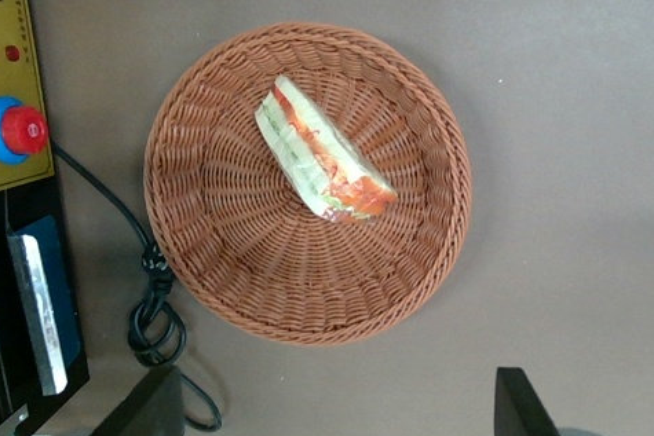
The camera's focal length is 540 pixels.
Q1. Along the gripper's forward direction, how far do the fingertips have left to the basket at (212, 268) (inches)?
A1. 13.7 in.

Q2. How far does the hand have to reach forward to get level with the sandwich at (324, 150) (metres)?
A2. 0.263 m.

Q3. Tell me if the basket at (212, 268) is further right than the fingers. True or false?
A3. False.

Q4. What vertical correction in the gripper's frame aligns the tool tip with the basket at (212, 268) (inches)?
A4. 2.7 in down.

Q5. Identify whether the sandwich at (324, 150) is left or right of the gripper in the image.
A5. Left.

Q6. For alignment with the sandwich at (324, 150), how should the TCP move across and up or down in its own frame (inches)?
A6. 1.2 in to the left, 2.0 in up.

